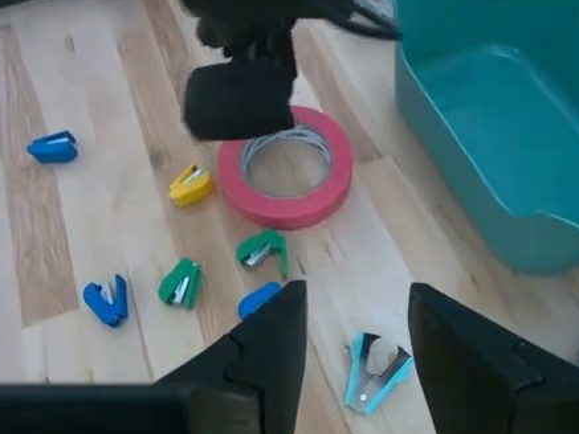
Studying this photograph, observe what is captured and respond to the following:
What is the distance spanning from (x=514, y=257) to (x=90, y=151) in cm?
39.6

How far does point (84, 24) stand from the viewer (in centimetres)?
51.6

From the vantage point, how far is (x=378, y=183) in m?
0.391

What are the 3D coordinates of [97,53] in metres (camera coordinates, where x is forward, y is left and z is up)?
(0.493, 0.212, 0.181)

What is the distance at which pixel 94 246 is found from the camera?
1.267ft

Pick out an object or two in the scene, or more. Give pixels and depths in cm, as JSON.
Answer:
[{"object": "pale teal stapler remover", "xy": [374, 369], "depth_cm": 31.7}]

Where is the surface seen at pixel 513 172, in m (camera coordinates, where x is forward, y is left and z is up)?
(0.382, -0.207, 0.041)

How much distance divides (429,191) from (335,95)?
0.460 feet

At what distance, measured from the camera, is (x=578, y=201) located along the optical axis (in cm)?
36.3

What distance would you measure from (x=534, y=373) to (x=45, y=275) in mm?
401

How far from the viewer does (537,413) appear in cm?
5.0

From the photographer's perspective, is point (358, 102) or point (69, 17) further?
point (69, 17)

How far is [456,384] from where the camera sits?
7.3 centimetres

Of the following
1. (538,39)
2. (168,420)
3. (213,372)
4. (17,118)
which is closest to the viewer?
(168,420)

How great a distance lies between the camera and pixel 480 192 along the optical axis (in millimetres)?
314

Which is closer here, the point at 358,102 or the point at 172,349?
the point at 172,349

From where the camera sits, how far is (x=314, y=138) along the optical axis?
0.404 metres

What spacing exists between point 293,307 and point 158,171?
14.05 inches
